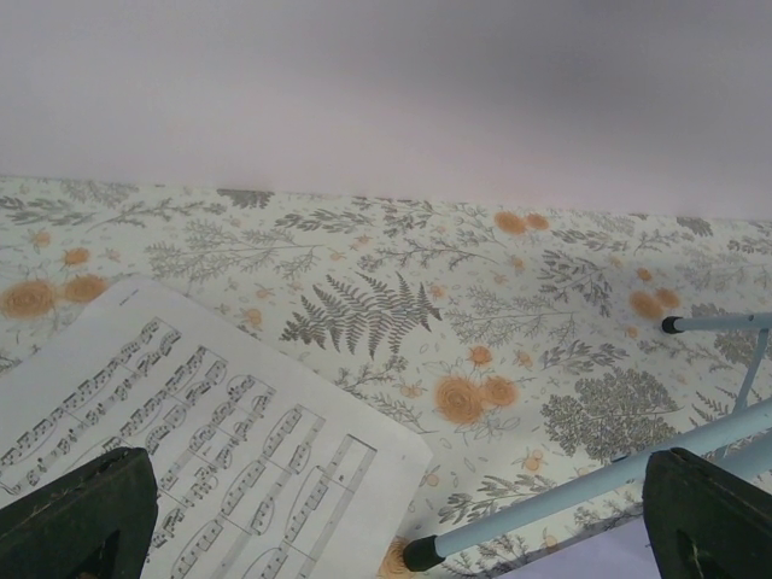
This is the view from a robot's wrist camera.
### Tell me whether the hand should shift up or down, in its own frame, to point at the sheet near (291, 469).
down

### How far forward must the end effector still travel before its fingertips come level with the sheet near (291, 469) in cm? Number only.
21.5

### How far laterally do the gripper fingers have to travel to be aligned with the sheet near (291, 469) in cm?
left: 7.7

